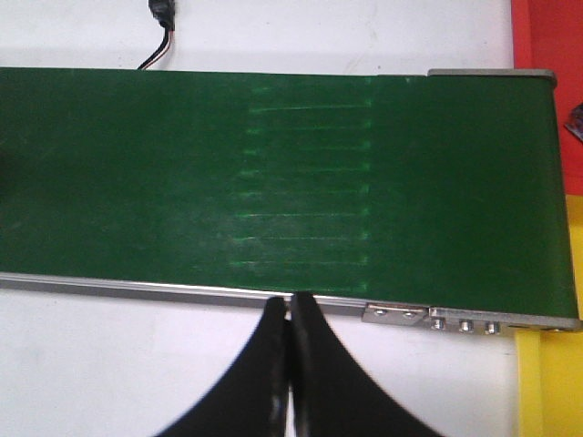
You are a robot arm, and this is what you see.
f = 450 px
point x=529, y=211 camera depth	26cm
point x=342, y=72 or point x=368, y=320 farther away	Point x=342, y=72
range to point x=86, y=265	27cm
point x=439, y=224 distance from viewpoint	26cm
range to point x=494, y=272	25cm
